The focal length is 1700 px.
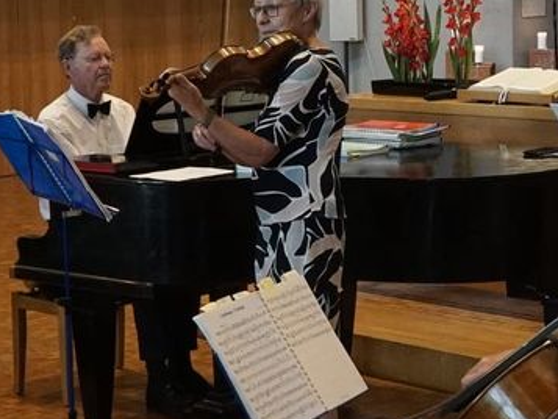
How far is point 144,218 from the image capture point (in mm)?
5047

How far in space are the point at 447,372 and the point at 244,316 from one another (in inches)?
99.8

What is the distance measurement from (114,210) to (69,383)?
60cm

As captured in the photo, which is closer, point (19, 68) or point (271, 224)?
point (271, 224)

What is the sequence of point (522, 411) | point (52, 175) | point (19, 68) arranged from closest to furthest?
point (522, 411) < point (52, 175) < point (19, 68)

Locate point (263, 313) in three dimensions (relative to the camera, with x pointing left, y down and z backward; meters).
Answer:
(0.03, 0.21, -3.45)

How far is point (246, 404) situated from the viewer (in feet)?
10.8

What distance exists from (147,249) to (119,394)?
1.44 metres

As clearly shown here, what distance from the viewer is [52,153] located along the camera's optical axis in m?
4.21

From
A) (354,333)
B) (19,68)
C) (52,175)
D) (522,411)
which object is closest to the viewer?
(522,411)

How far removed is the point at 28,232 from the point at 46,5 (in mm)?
3554

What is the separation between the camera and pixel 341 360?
3517 mm

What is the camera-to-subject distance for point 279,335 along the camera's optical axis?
11.3 ft

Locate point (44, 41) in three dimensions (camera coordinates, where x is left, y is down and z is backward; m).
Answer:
(1.84, -1.32, -13.42)

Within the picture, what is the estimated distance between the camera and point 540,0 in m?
13.3

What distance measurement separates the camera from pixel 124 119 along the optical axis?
6.19 metres

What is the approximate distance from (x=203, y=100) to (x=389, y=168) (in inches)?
53.7

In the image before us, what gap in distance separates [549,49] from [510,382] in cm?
1063

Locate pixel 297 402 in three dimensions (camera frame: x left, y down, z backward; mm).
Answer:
(-37, 383, -3377)

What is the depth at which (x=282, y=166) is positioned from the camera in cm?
451

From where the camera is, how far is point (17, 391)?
6363mm

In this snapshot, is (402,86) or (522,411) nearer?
(522,411)
